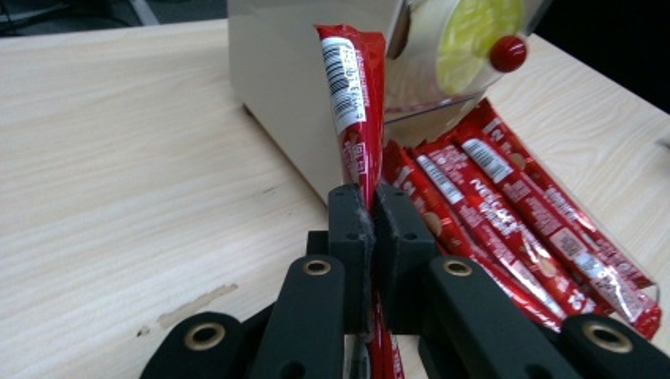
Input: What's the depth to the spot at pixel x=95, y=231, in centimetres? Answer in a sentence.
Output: The spot at pixel x=95, y=231 has a depth from the camera of 21.0 centimetres.
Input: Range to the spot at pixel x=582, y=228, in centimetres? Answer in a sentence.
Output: The range from the camera to the spot at pixel x=582, y=228 is 20.6 centimetres.
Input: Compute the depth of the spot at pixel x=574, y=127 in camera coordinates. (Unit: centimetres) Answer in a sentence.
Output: The camera is separated from the spot at pixel x=574, y=127 by 41.4 centimetres.
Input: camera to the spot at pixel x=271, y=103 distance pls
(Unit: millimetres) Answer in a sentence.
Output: Relative to the camera, the spot at pixel x=271, y=103 sits at a depth of 245 millimetres.
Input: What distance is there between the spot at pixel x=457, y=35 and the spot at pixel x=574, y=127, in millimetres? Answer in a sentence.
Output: A straight line from the spot at pixel x=457, y=35 to the spot at pixel x=574, y=127 would be 336 millimetres long.
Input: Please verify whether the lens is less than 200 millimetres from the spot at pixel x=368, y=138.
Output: Yes
